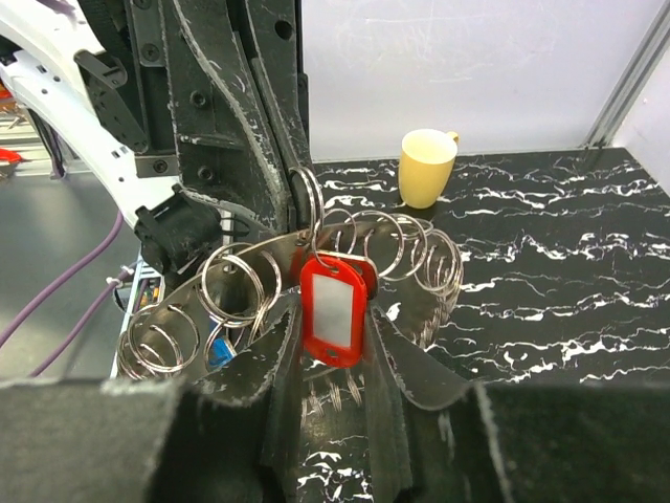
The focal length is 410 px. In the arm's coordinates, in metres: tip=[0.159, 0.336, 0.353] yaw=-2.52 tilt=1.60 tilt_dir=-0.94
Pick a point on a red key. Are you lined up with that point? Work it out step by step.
Red key: pixel (333, 292)
Where the gripper would land if lowered straight down: (334, 309)
Gap right in the picture ≈ 0.000 m
Gap up in the picture ≈ -0.007 m (measured in the arm's xy plane; from this camera angle, the point appears above the landing spot)
Picture right, in the arm's axes = (cos(yaw), sin(yaw)) = (cos(-2.52), sin(-2.52)) = (-0.813, -0.582)
Picture up, in the arm's axes = (-sin(yaw), cos(yaw)) = (0.582, -0.813)
Move = gap right × picture right + gap up × picture up = 0.000 × (-0.813, -0.582) + (-0.007) × (0.582, -0.813) = (-0.004, 0.006) m
New position = tip + move = (0.159, 0.336) + (-0.004, 0.006) = (0.155, 0.342) m
Distance to move = √((-0.004)² + 0.006²) = 0.007 m
Lined up (within 0.02 m)? 0.007 < 0.02, so yes
